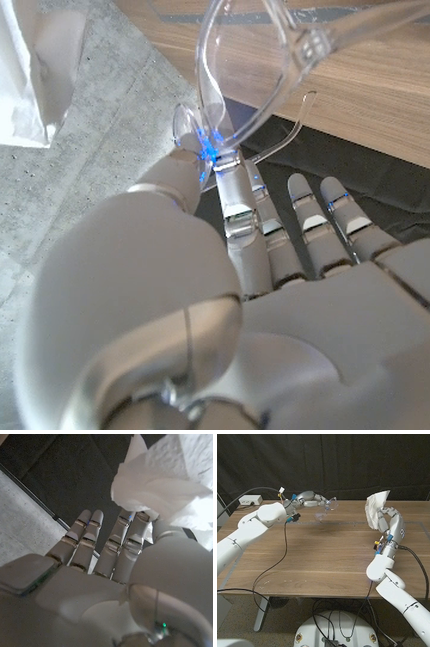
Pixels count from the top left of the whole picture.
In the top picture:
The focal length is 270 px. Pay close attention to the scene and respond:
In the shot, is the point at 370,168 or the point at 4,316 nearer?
the point at 370,168

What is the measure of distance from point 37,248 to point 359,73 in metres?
0.975

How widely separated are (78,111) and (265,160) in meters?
0.552

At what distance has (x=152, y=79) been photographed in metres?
0.890

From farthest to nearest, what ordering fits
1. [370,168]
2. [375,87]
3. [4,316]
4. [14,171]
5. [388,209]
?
[4,316], [14,171], [370,168], [388,209], [375,87]

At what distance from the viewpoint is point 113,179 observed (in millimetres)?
951

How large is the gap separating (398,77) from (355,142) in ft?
0.699

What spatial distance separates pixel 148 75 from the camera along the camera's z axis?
0.881 meters

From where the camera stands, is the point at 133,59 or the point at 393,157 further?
the point at 133,59

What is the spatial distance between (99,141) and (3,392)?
88.4cm

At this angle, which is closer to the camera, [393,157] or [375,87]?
[375,87]

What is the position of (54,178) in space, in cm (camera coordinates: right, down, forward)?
(-45.8, -9.6, 86.4)

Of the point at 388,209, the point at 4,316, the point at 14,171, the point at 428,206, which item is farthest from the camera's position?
the point at 4,316

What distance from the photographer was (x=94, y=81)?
81.6 centimetres

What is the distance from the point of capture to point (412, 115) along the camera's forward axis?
12.65 inches

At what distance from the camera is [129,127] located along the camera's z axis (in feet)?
2.991

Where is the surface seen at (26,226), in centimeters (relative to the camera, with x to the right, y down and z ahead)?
(-54.1, 3.3, 87.9)

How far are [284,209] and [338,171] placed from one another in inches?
5.29

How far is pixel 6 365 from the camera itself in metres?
1.013

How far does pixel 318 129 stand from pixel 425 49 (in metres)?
0.320

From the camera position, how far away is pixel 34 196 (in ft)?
2.813

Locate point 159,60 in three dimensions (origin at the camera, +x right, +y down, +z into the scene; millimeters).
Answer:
(-164, -441, 877)

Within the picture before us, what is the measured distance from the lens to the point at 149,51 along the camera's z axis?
85.6 cm
